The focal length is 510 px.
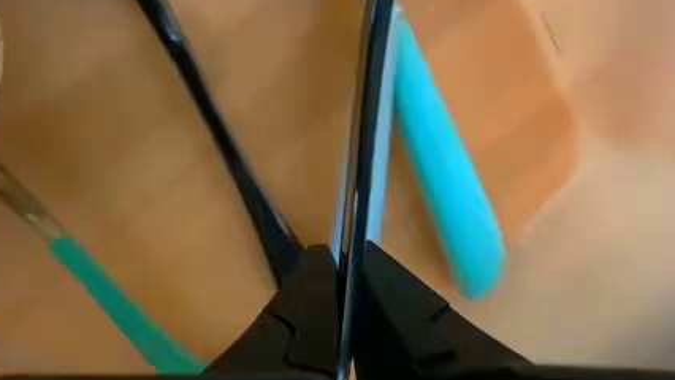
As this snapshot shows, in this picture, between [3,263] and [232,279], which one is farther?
[232,279]

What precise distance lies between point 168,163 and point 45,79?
0.110 ft

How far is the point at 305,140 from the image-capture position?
0.138m

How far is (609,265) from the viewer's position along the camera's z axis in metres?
0.248

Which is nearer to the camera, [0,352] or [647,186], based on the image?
[0,352]

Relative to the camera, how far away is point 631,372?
3.9 cm

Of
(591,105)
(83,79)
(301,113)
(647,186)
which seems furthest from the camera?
(647,186)

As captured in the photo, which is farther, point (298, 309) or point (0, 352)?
point (0, 352)

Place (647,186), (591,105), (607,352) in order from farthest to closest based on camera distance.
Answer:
(607,352) > (647,186) > (591,105)

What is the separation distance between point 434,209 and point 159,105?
8.6cm

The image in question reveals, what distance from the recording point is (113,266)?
0.126 meters

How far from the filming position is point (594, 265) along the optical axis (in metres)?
0.242

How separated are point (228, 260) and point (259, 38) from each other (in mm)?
61

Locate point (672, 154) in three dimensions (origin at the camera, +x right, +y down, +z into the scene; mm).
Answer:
(143, -16, 234)

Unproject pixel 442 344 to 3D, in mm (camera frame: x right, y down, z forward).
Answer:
(13, 19, 66)

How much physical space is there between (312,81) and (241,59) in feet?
0.067

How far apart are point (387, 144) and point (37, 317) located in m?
0.102

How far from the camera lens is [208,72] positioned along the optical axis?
0.387ft

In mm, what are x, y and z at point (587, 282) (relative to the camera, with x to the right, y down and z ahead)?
(112, 42, 245)

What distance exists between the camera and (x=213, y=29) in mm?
115

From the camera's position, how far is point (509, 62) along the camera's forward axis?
0.165m

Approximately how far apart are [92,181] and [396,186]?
8.6 cm

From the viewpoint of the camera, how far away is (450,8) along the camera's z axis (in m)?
0.146
